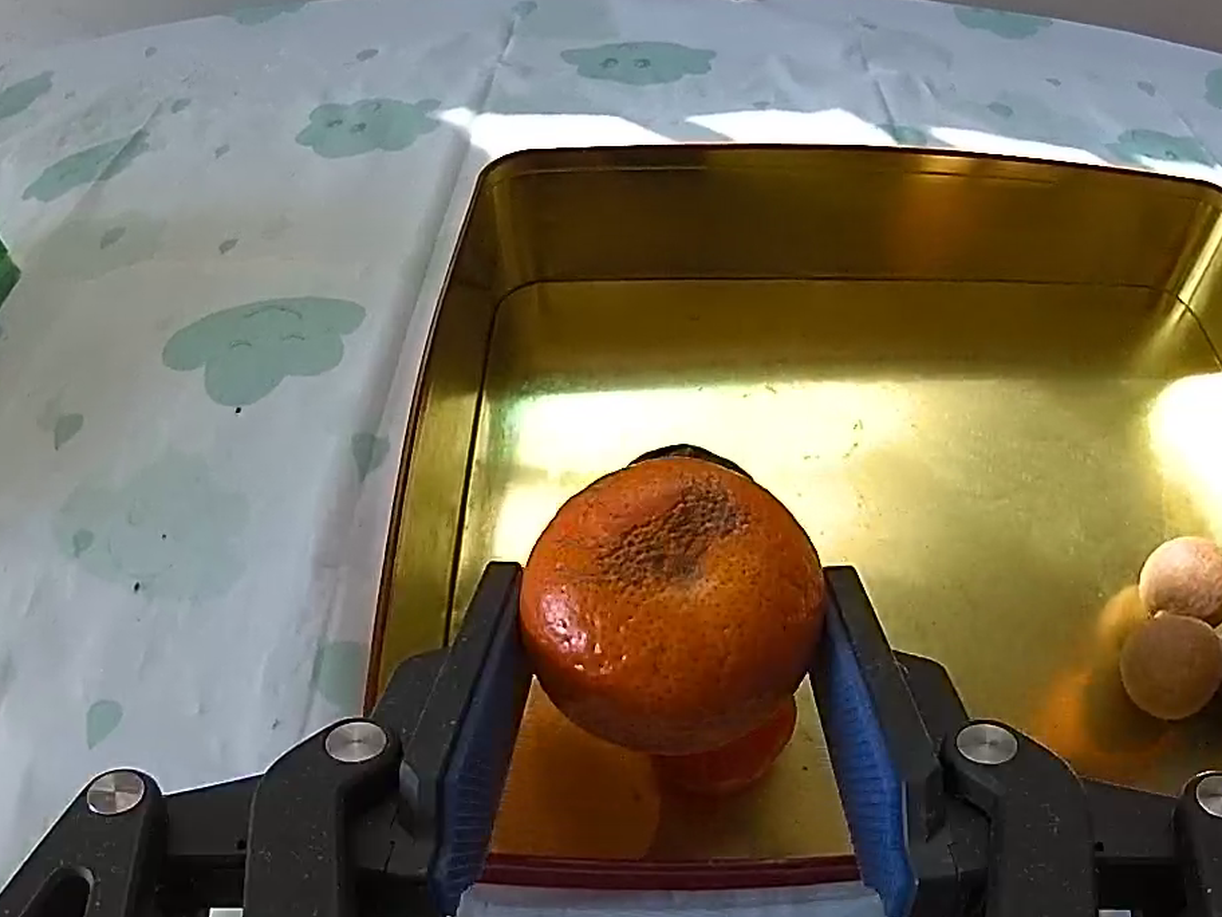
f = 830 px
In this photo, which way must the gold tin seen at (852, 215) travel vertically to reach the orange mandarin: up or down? down
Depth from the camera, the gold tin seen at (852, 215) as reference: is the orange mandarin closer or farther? closer
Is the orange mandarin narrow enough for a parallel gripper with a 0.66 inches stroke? No
